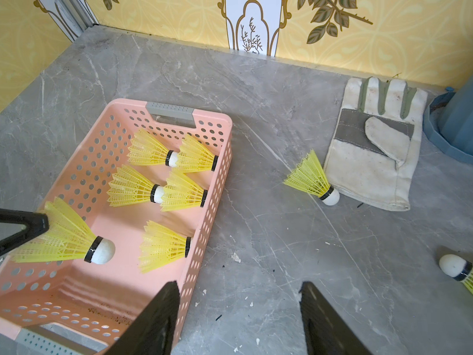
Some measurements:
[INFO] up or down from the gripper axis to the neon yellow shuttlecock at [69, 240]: down
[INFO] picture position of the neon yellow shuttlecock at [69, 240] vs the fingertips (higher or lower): higher
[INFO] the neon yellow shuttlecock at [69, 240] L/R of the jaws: left
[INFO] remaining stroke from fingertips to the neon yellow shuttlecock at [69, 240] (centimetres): 10.1
